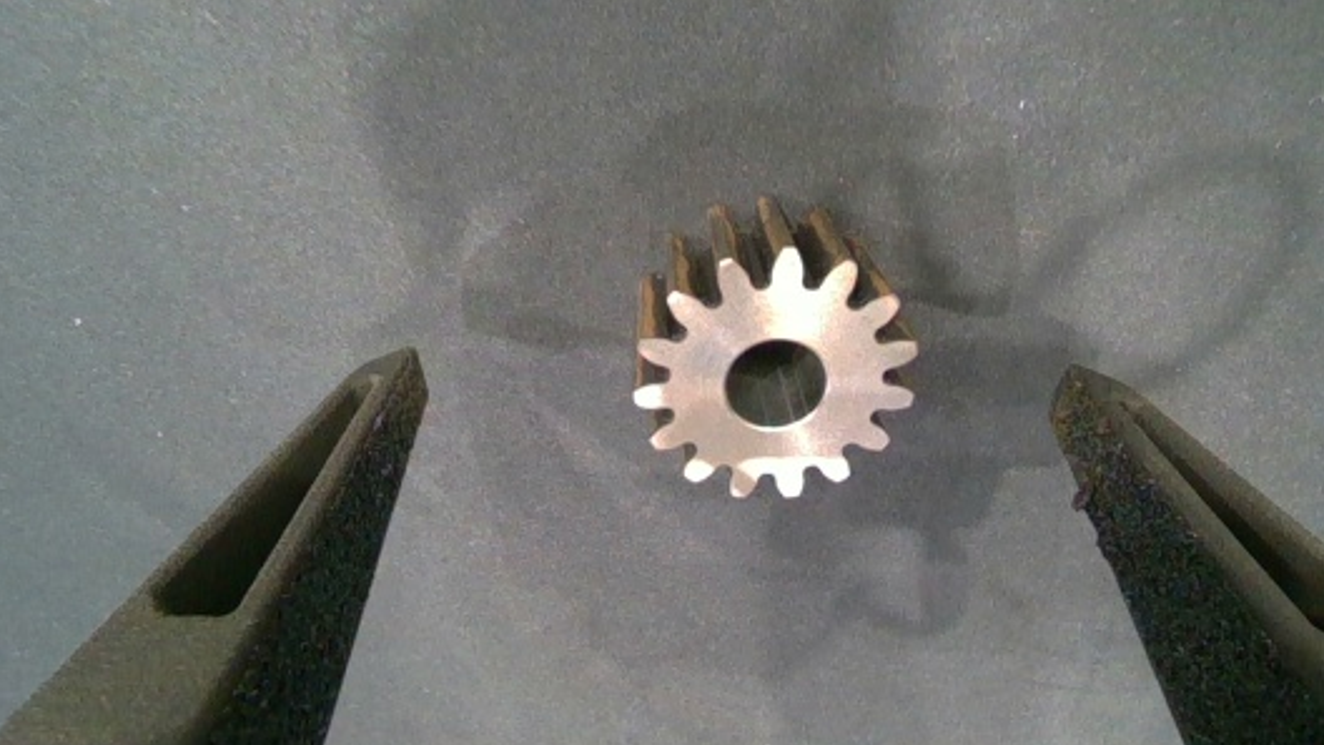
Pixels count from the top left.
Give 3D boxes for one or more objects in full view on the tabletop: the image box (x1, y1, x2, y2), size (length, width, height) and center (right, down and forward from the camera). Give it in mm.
- metal gear: [634, 198, 918, 497], [41, 39, 25], [17, -6, 131] mm

